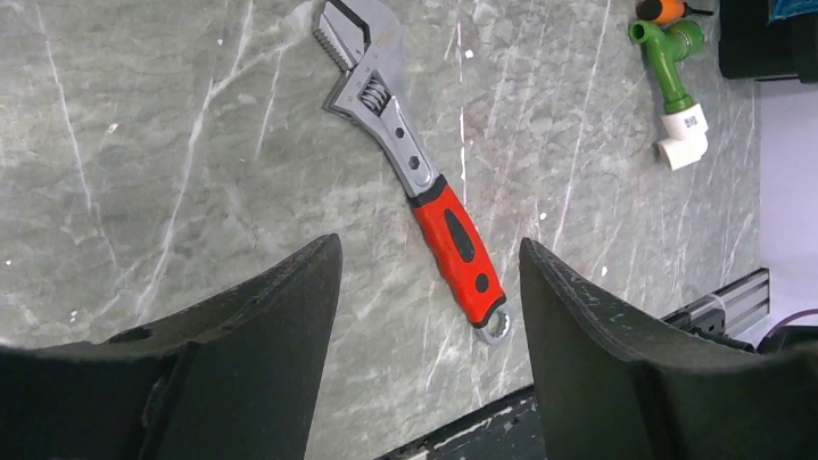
(1) gap between jaw tips and the small white fitting at 683,147?
Solution: About 419 millimetres
(2) from the fingertips, is the orange handle at 452,237 under 100 millimetres away
Solution: No
(3) Are the gripper and the adjustable wrench at 358,30 aligned to within 30 millimetres?
Solution: No
(4) Looking at this frame, how far are the fingertips from the green tap fitting at 676,43?
Solution: About 434 millimetres
(5) Let me know the depth of the adjustable wrench at 358,30.
Solution: About 269 millimetres
